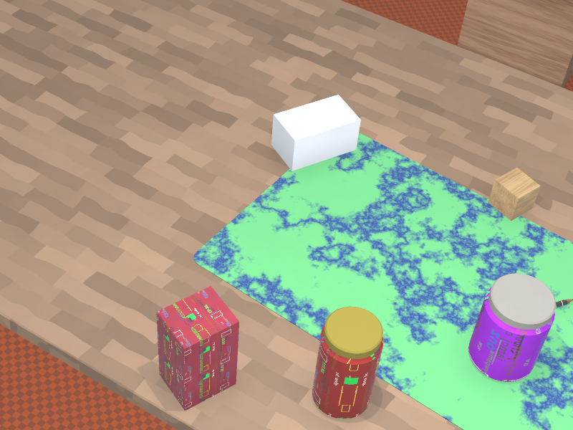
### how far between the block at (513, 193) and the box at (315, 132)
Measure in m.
Straight line: 0.31 m.

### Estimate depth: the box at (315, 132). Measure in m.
About 1.48 m from the camera.

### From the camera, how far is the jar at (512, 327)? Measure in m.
Roughly 1.18 m.

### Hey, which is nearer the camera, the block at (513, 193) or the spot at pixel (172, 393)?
The spot at pixel (172, 393) is closer.

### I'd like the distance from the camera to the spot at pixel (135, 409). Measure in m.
Close to 2.09 m.

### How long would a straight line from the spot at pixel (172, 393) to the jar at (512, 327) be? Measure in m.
It comes to 0.43 m.

